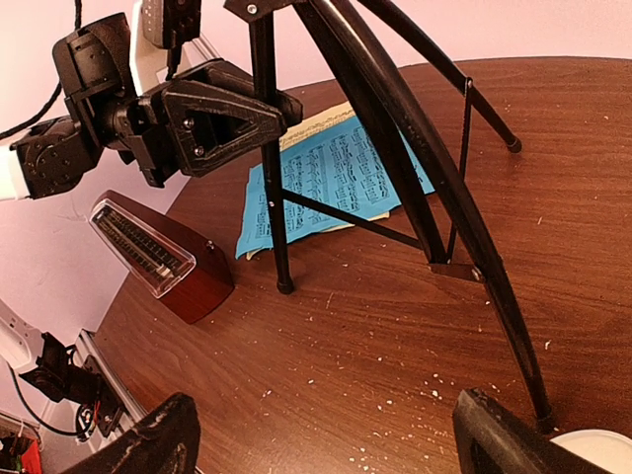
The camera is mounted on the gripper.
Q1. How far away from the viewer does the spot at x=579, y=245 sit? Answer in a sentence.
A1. The depth of the spot at x=579, y=245 is 9.7 inches.

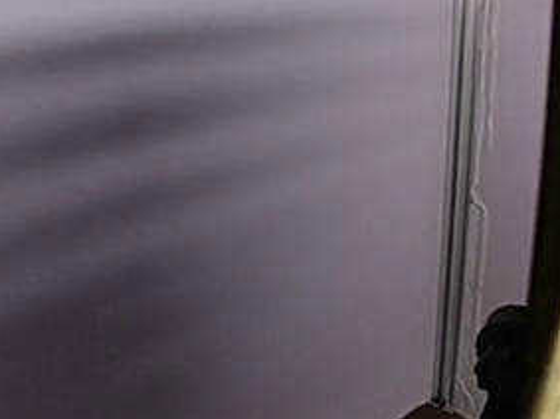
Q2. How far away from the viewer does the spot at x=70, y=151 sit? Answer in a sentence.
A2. The depth of the spot at x=70, y=151 is 22.0 inches.

